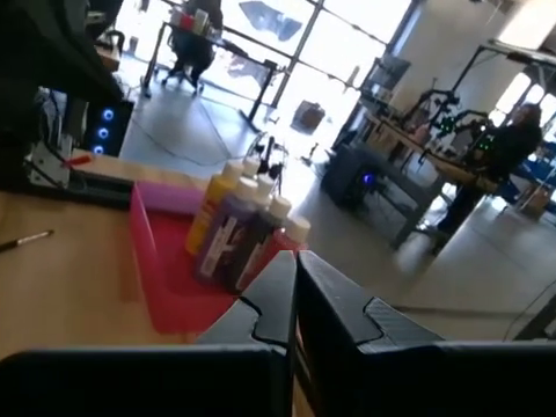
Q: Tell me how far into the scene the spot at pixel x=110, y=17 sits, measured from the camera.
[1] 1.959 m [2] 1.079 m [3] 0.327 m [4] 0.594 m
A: [3] 0.327 m
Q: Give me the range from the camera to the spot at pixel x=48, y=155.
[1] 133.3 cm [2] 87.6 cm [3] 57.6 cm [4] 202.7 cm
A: [3] 57.6 cm
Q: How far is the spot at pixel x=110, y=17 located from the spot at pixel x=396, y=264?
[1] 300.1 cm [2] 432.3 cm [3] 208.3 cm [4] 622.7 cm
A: [1] 300.1 cm
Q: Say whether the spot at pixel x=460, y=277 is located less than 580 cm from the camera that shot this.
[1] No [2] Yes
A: [2] Yes
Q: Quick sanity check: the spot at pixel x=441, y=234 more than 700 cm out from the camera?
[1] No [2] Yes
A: [1] No
